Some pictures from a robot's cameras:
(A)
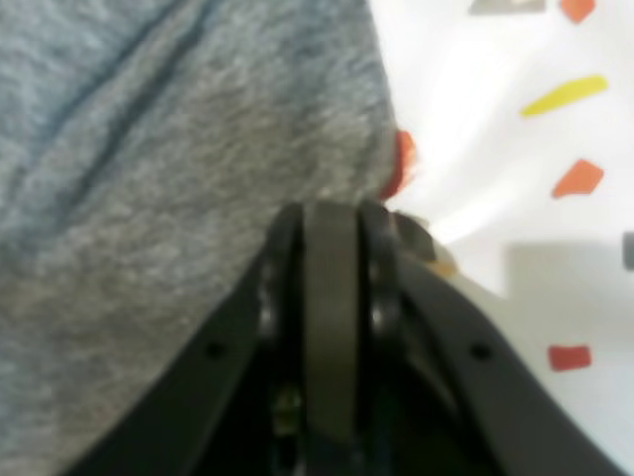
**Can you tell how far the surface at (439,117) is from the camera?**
120 millimeters

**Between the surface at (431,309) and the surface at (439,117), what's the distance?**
46 millimeters

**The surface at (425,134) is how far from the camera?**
120 millimeters

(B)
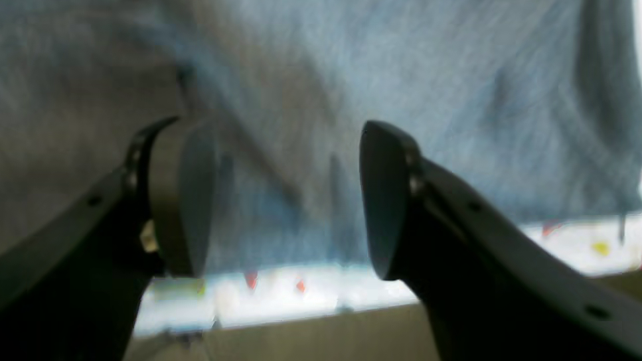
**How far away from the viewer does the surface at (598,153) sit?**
232 millimeters

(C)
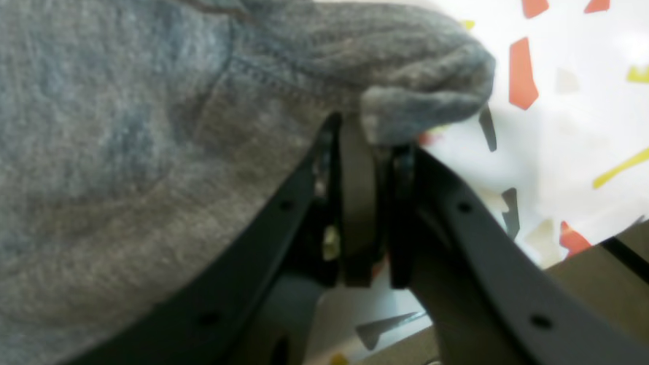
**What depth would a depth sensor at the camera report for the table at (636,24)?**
108 millimeters

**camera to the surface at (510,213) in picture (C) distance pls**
126 millimeters

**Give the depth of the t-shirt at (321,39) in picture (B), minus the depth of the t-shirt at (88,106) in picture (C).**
66 millimeters

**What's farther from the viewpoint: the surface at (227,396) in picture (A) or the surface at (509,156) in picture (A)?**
the surface at (509,156) in picture (A)

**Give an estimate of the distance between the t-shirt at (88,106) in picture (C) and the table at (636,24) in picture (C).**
160 millimeters

